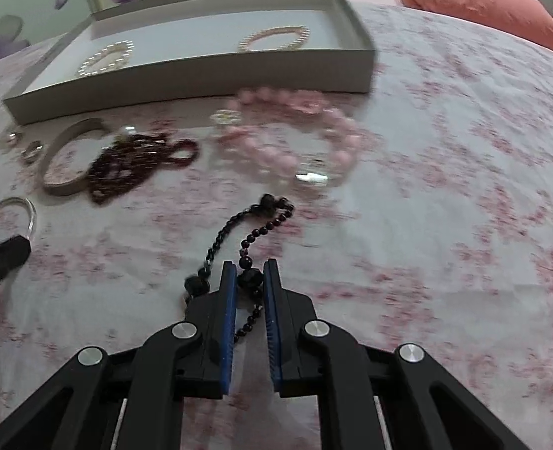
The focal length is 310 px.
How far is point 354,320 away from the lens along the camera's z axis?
0.12 meters

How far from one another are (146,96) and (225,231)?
0.13 meters

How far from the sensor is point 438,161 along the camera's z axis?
0.16m

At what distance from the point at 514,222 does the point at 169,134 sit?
0.718 feet

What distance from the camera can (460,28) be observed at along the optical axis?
0.28m

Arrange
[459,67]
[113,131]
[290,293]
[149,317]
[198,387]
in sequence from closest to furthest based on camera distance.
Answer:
[198,387] → [290,293] → [149,317] → [113,131] → [459,67]

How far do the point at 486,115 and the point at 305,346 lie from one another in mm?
218

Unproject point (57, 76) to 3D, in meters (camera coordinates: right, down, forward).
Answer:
(-0.246, -0.162, 0.250)

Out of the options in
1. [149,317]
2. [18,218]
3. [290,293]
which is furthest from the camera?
[18,218]

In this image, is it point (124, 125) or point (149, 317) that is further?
point (124, 125)

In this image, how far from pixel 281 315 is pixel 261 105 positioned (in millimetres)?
149

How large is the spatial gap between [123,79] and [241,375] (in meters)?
0.20

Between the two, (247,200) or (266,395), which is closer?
(266,395)

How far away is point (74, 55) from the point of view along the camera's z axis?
0.28 meters

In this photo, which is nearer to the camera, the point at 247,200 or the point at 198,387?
the point at 198,387

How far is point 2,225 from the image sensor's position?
15.0 centimetres

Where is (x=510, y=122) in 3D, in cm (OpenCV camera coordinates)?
(18.9, -7.3, 18.1)

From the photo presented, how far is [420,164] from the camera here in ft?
0.53

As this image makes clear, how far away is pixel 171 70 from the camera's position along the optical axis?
17.8cm

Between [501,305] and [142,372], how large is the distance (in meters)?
0.15

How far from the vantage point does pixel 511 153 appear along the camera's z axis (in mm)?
164

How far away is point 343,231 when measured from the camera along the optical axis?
0.14 m

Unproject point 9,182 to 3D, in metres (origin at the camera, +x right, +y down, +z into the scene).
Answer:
(-0.207, -0.027, 0.171)
